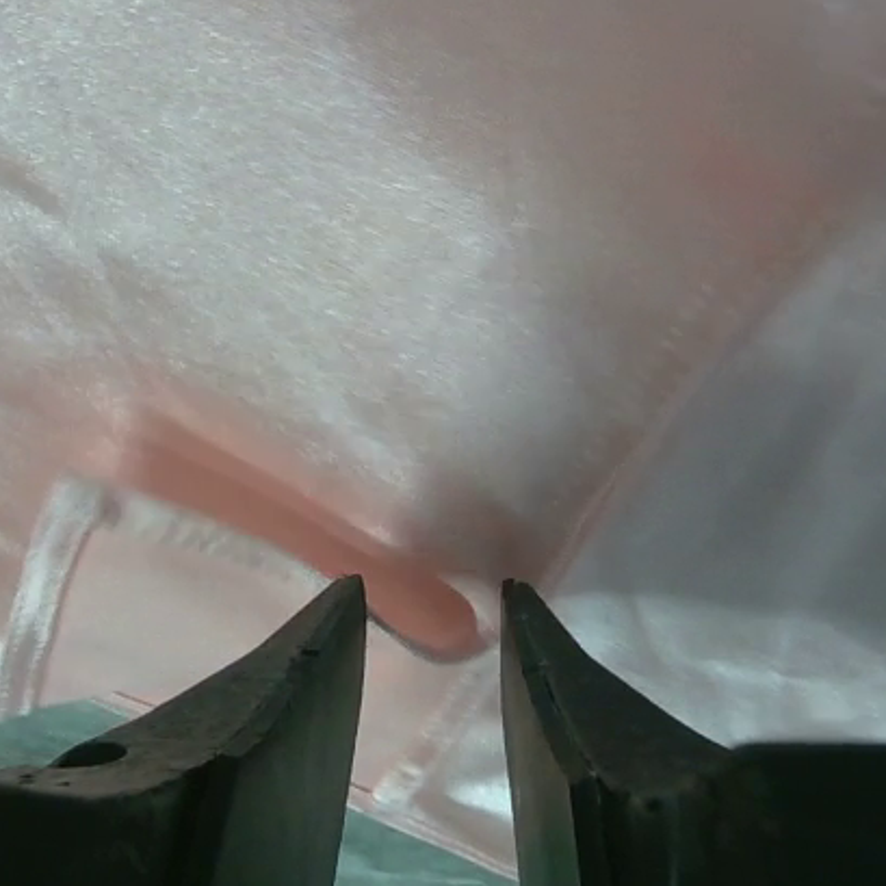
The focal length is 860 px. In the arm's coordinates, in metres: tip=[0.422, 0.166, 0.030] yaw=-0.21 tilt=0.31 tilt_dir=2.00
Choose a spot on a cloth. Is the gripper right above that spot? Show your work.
Cloth: at (694, 306)
Going straight down, the gripper lands at: (444, 552)
Offset right in the image ≈ 0.038 m
Offset up in the image ≈ 0.053 m
Image right, in the arm's axes = (cos(yaw), sin(yaw)) = (cos(-0.21), sin(-0.21)) = (0.978, -0.208)
Image up, in the arm's axes = (-sin(yaw), cos(yaw)) = (0.208, 0.978)
Move = offset right × image right + offset up × image up = 0.038 × (0.978, -0.208) + 0.053 × (0.208, 0.978) = (0.048, 0.044) m
Goal = tip + move = (0.422, 0.166) + (0.048, 0.044) = (0.470, 0.210) m
Length of the move = √(0.048² + 0.044²) = 0.065 m
Lined up (within 0.02 m)? 0.065 ≥ 0.02, so no
